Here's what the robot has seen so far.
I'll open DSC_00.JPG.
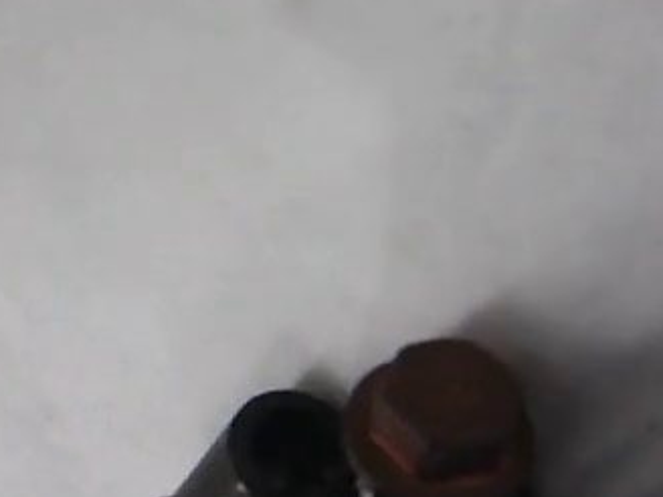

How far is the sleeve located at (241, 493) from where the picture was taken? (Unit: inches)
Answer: ~4.6 inches
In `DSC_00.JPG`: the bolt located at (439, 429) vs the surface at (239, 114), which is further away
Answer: the surface at (239, 114)
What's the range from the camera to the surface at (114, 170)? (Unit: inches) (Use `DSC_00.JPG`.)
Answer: ~5.4 inches
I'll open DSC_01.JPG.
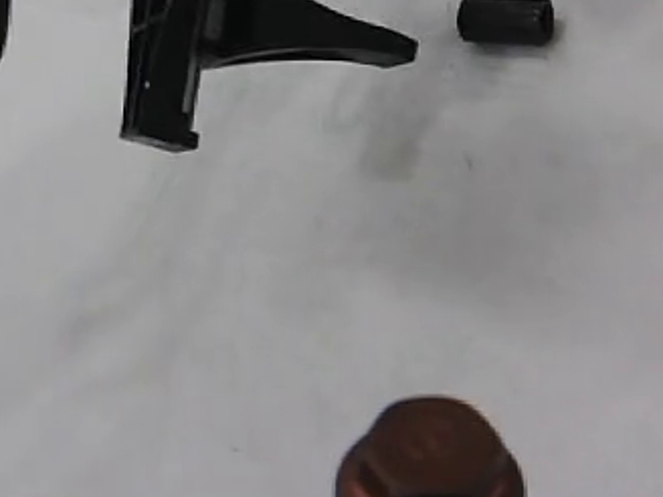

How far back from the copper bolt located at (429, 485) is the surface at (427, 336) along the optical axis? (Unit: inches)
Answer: ~10.5 inches
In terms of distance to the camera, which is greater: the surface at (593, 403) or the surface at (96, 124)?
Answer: the surface at (96, 124)
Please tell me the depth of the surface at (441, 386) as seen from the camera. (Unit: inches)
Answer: ~13.6 inches
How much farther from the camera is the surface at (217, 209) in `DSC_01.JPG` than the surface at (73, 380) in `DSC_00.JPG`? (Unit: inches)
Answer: 10.1 inches
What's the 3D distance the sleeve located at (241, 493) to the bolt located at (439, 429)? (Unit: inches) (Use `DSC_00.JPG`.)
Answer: ~1.3 inches
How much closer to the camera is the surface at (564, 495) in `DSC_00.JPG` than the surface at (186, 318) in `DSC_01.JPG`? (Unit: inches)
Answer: 11.8 inches
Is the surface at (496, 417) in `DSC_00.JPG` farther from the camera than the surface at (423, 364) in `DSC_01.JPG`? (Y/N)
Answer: N
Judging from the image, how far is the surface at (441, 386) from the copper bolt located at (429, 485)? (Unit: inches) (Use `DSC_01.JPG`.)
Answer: ~10.2 inches
